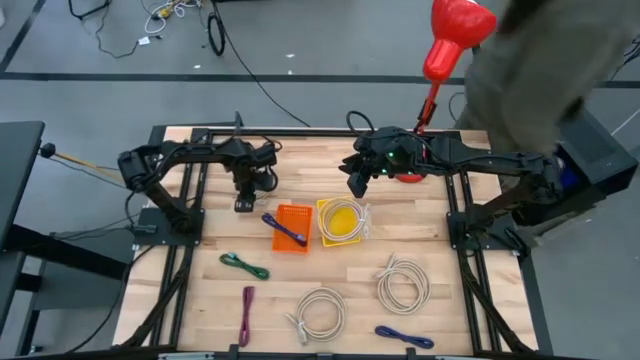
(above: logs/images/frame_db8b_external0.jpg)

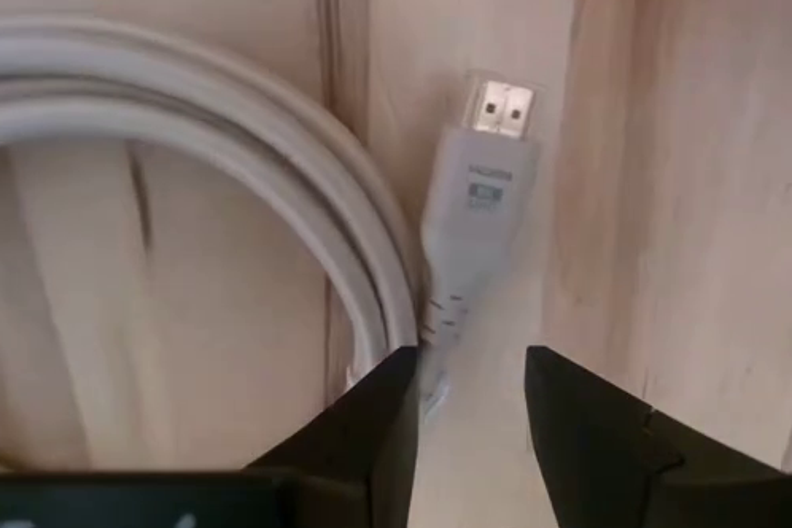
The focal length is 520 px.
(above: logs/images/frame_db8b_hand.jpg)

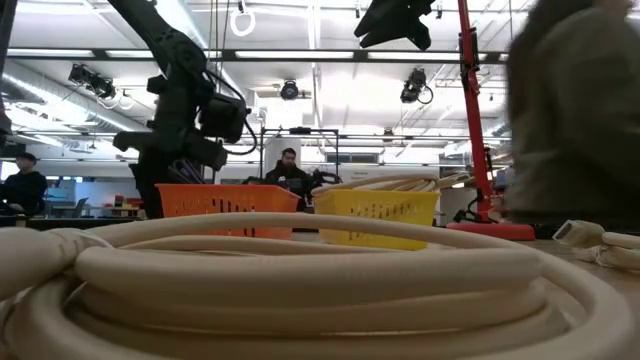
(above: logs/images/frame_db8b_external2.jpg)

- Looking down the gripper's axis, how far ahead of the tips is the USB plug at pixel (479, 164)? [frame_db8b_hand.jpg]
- 0.9cm
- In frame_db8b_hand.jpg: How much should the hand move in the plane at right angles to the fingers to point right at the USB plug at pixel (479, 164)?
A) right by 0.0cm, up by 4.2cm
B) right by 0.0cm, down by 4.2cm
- A
